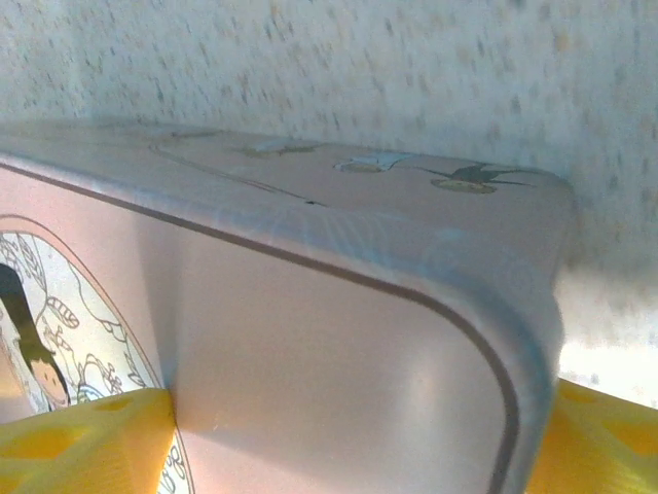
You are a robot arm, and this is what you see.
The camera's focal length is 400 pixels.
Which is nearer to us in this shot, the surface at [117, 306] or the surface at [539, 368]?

The surface at [539, 368].

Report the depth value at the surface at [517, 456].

2.0 inches.

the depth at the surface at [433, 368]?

2.1 inches.

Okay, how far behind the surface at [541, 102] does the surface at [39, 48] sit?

5.0 inches.

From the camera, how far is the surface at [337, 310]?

2.2 inches.

